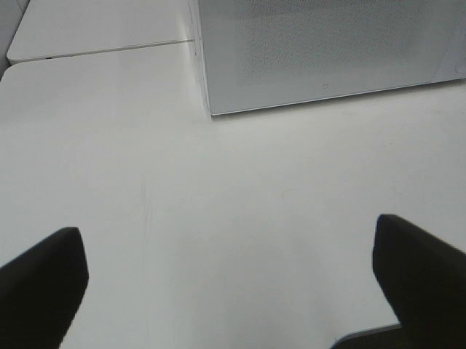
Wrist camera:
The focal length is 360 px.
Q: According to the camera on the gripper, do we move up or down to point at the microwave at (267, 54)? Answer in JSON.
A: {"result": "up"}
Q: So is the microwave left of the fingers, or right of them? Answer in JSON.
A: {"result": "right"}
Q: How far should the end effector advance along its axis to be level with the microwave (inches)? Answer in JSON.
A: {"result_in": 14.8}
